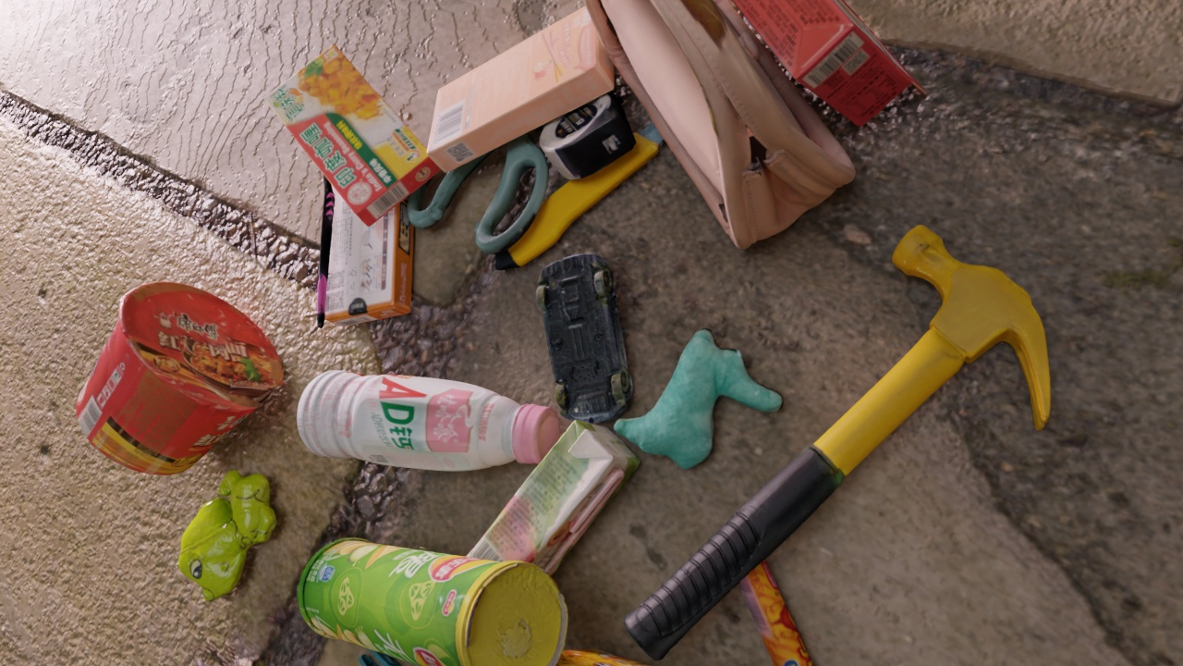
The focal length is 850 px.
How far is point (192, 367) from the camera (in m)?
0.647
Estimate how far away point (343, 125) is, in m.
0.689
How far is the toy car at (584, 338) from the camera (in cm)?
59.6
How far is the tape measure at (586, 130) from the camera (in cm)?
62.4
